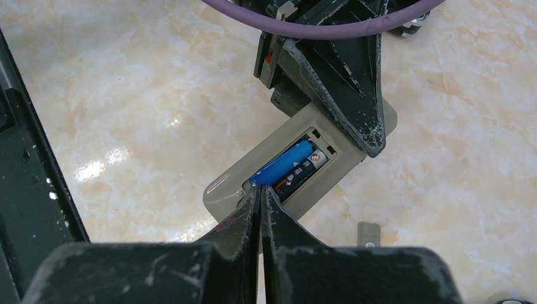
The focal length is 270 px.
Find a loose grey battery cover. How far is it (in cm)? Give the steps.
Location: (368, 233)
Opposite edges: (357, 234), (380, 234)
Size in pixels = 380 − 357 = 23 px
Actual size ≈ 2.5 cm
Distance = focal length × actual size ÷ size in pixels = 270 × 2.5 ÷ 23 = 29.3 cm
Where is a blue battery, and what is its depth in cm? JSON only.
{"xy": [281, 166], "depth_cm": 15.6}
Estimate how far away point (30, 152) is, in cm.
30.2
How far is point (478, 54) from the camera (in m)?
0.359
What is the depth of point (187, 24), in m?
0.353
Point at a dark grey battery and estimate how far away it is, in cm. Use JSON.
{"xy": [304, 171], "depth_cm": 15.8}
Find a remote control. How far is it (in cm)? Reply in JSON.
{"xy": [228, 183], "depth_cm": 15.5}
